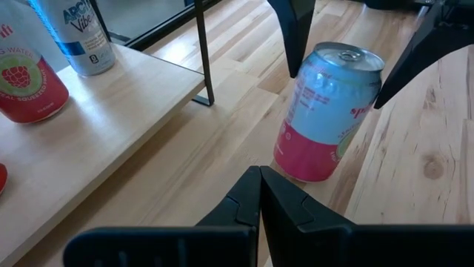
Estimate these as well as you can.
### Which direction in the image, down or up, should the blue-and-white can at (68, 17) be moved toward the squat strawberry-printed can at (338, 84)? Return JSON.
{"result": "down"}

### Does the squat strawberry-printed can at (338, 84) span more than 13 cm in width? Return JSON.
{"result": false}

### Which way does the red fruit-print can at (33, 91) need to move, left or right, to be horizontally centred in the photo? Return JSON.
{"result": "right"}

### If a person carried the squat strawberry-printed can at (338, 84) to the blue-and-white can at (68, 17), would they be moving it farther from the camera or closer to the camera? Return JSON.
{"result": "farther"}

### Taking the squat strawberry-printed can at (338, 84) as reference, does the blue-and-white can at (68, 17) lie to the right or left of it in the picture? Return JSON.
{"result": "left"}

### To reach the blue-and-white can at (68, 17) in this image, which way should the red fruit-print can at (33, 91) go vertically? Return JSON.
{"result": "up"}

